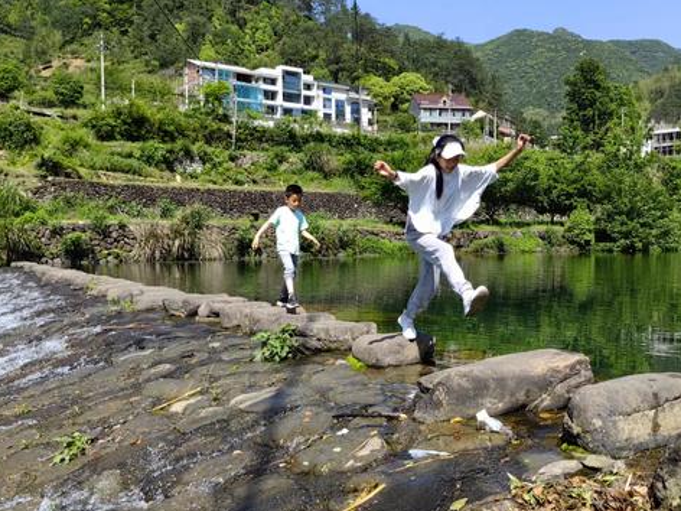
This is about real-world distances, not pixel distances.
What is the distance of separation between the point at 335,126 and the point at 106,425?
6889 centimetres

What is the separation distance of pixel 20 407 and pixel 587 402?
5907 mm

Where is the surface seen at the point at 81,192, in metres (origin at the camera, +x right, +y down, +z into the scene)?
(-13.39, -3.24, 35.63)

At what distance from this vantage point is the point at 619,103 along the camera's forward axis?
72525mm

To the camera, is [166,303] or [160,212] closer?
[166,303]

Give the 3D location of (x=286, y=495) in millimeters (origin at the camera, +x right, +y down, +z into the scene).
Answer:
(-330, 1477, 4110)

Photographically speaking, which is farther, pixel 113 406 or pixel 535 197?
pixel 535 197

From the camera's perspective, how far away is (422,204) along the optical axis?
581 cm

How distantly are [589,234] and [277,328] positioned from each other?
119ft

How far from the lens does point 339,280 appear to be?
70.9 ft

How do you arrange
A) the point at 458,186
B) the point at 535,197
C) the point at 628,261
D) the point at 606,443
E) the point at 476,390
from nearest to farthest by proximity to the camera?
the point at 606,443 → the point at 476,390 → the point at 458,186 → the point at 628,261 → the point at 535,197

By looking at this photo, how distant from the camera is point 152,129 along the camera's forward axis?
49991 millimetres

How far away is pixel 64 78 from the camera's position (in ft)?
210

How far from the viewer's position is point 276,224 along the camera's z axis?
9.73 meters

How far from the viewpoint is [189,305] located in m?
11.0

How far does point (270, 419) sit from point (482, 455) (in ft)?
6.38

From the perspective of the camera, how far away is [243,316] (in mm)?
9448

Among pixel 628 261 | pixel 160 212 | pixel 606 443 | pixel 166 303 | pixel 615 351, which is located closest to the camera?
pixel 606 443

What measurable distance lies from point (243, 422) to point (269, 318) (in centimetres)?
334

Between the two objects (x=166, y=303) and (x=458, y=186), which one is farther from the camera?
(x=166, y=303)

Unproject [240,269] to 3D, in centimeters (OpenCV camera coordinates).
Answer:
(-400, 56, 2706)

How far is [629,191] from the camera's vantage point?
41303 millimetres

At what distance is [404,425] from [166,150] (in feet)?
147
